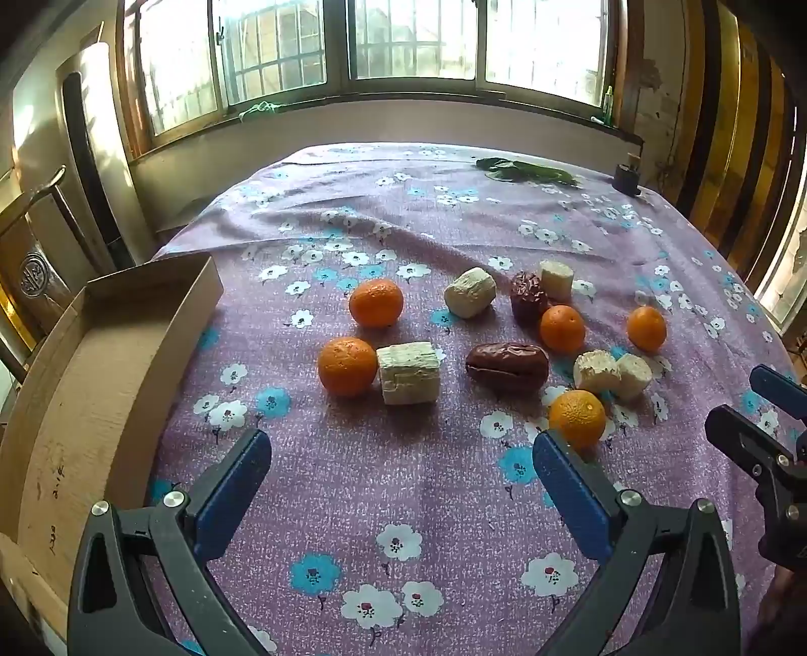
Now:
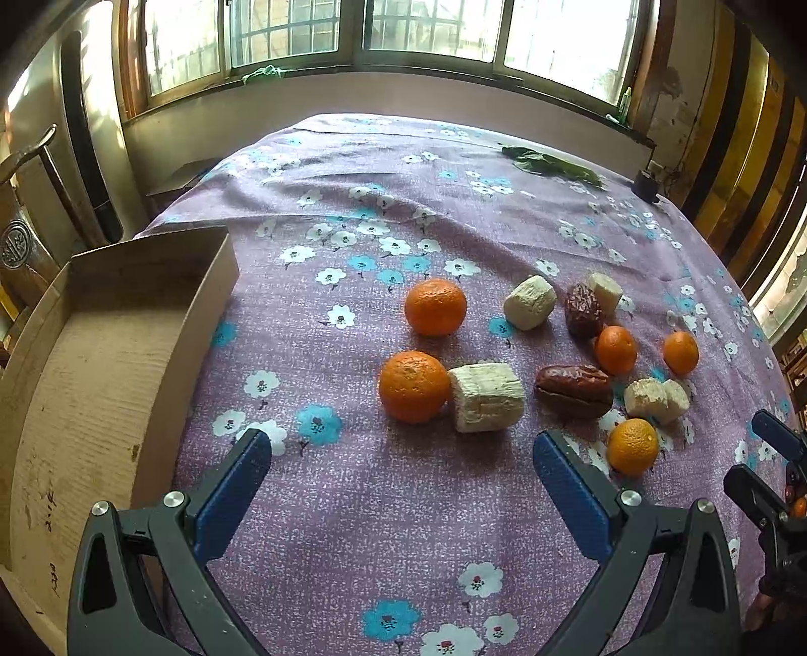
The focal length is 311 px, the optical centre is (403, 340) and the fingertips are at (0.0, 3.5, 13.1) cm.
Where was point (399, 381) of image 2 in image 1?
[328, 359]
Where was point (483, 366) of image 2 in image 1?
[405, 345]
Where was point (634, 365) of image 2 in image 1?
[584, 342]
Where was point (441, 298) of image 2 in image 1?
[374, 293]
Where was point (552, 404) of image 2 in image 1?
[484, 380]
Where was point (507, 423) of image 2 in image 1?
[428, 394]
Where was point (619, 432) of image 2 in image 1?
[556, 404]
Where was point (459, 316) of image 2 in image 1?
[395, 308]
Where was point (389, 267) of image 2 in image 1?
[348, 276]
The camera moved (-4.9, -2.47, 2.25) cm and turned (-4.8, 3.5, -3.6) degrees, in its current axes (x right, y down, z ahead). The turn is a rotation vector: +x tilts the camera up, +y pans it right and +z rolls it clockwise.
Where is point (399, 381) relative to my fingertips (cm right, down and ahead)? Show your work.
Same point in image 1: (328, 359)
Lens distortion: small
Without the rotation = (328, 359) rotated by (4.8, -3.5, 3.6) degrees = (307, 328)
Disparity in x = 307 - 399 = -92 px
Pixels from centre = 307 - 403 = -96 px
Depth = (focal length * move right - pixels from centre * move ahead) / disparity = (311 * (-4.9) - (-96) * 2.25) / (-92) = (-1523.9 - (-216)) / (-92) = -1307.9 / (-92) = 14.2 cm
Right of the camera = (x - centre x) * depth / focal length = (399 - 403) * 14.2 / 311 = -0.2 cm
Down from the camera = (y - centre y) * depth / focal length = (381 - 340) * 14.2 / 311 = 1.9 cm
Offset = (right, down, depth) - fingertips = (-0.2, 1.9, 14.2) - (0.0, 3.5, 13.1) = (-0.2, -1.6, 1.1) cm
Between the fingers? maybe
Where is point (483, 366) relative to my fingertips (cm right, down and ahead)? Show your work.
Same point in image 1: (405, 345)
Lens distortion: small
Without the rotation = (405, 345) rotated by (4.8, -3.5, 3.6) degrees = (386, 318)
Disparity in x = 386 - 483 = -97 px
Pixels from centre = 386 - 403 = -17 px
Depth = (focal length * move right - pixels from centre * move ahead) / disparity = (311 * (-4.9) - (-17) * 2.25) / (-97) = (-1523.9 - (-38.25)) / (-97) = -1485.65 / (-97) = 15.3 cm
Right of the camera: about 4.1 cm
Down from the camera: about 1.3 cm
Offset = (right, down, depth) - fingertips = (4.1, 1.3, 15.3) - (0.0, 3.5, 13.1) = (4.1, -2.2, 2.2) cm
Between the fingers? no
